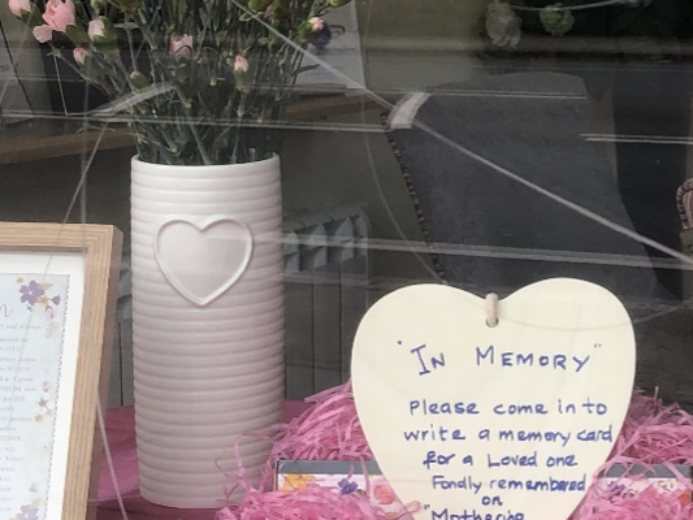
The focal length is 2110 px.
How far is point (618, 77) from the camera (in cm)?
151.8
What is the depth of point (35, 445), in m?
1.327
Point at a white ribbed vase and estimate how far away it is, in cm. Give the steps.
Location: (207, 325)
Edges: (199, 505), (212, 167)
Size in the image = √((212 - 199)² + (505 - 167)²) = 338 px
Actual size ≈ 22.9 cm
Depth = focal length · actual size / size in the image = 2110 · 22.9 / 338 = 143.0 cm
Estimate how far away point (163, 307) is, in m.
1.420
